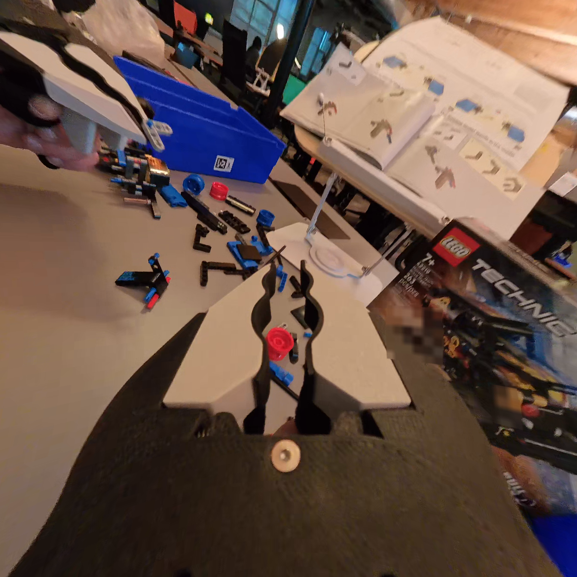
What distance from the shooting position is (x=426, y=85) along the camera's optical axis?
1.195 feet

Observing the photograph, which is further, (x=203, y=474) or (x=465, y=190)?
(x=465, y=190)

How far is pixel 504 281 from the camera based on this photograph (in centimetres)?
22.0

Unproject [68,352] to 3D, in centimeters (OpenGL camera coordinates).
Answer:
(-16.8, -4.9, -18.5)

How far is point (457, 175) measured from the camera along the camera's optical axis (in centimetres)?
32.1

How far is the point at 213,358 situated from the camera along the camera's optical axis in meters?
0.075

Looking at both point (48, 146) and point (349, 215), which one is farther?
point (349, 215)

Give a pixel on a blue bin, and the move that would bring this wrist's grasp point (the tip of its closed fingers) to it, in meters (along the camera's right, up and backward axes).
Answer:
(199,131), offset (-0.155, 0.259, -0.269)

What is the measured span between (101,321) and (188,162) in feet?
1.197

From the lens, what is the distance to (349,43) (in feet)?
6.058

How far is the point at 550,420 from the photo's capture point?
215 mm

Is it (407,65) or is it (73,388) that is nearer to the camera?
(73,388)

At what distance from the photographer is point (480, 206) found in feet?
1.039

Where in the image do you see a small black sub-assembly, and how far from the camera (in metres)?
(146, 281), 0.237 metres

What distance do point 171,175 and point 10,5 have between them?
0.856 ft

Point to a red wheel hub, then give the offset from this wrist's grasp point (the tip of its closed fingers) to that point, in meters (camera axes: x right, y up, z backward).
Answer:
(279, 343), offset (-0.010, -0.075, -0.112)

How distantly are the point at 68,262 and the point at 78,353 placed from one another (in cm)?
10.2

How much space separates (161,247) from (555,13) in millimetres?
6370

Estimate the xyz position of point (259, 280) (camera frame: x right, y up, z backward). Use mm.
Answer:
(-14, 4, -115)

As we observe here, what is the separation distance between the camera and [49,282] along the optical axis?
213mm
